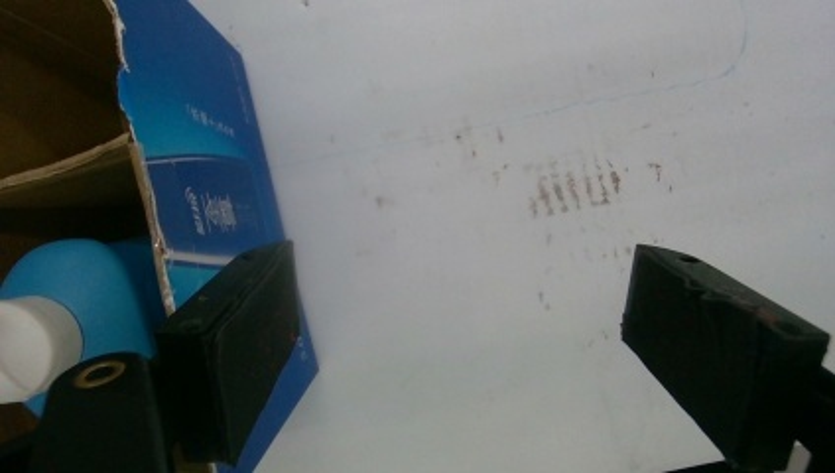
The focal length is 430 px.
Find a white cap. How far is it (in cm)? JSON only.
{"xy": [42, 341], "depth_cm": 13.5}
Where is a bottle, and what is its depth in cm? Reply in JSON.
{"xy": [81, 310], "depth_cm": 15.1}
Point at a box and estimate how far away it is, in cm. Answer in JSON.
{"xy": [134, 148], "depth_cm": 15.8}
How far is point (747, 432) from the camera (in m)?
0.068
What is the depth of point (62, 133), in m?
0.254
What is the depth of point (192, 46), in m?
0.225
